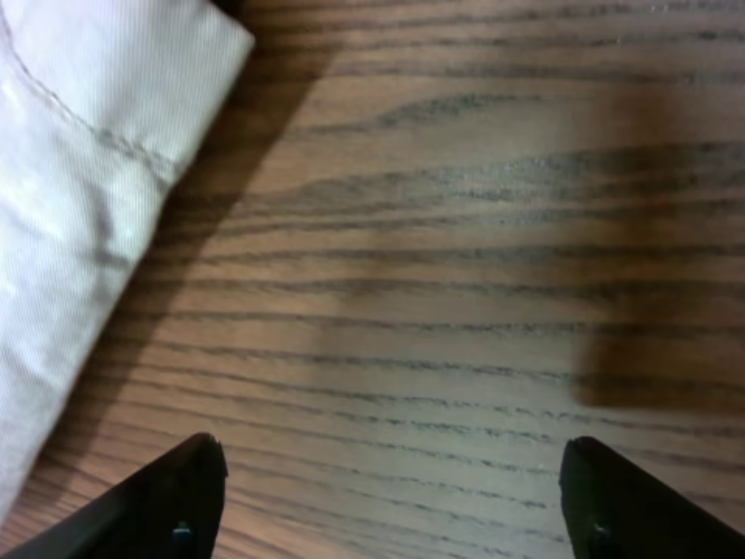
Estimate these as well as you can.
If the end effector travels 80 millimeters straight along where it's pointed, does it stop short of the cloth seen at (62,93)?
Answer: Nope
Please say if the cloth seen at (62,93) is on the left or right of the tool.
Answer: Easy: left.
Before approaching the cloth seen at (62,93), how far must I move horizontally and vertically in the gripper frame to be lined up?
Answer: It's 73 millimeters left and 62 millimeters up in the gripper's frame.
